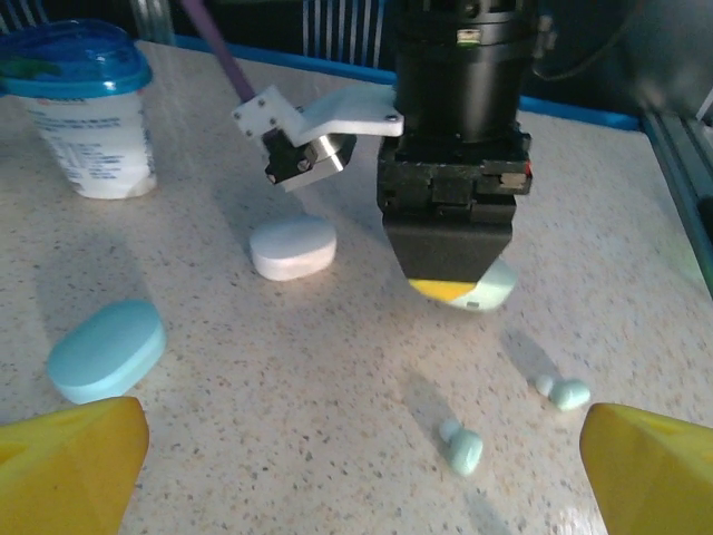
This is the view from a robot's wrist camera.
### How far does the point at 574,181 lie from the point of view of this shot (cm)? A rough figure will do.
About 42 cm from the camera.

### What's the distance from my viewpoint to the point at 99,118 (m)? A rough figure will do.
Approximately 0.30 m.

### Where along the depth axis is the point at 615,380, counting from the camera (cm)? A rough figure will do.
It's roughly 25 cm from the lens.

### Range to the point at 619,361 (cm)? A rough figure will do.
About 26 cm from the camera.

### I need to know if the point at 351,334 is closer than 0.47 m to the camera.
Yes

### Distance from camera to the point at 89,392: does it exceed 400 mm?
No

